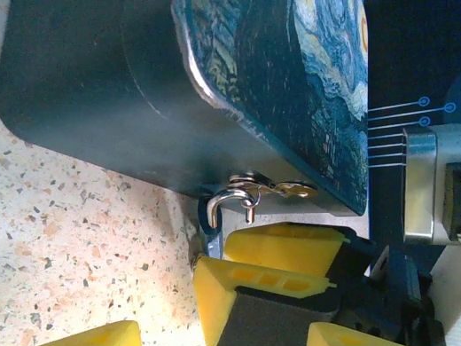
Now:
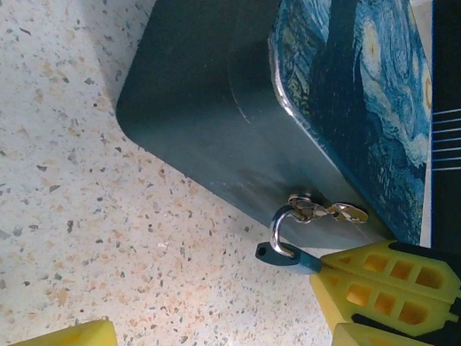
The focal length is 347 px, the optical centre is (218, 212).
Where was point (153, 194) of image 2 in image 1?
out of view
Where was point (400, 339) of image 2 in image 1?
on the gripper
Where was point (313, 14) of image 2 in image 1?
out of view
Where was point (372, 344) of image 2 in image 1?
on the gripper
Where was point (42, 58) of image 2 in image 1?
out of view
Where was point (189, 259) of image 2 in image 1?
[49, 327]
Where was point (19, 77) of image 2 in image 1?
out of view
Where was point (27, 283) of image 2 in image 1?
out of view
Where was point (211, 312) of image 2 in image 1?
out of view
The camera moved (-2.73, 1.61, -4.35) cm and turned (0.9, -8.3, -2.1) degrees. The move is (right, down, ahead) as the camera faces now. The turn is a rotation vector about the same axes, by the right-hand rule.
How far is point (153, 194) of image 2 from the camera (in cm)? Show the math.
Same point in image 1: out of view, so can't triangulate
Depth by eye ~ 15.0 cm
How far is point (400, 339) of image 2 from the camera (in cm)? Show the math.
Same point in image 1: it moves with the camera, so can't triangulate
Depth by eye ~ 7.7 cm
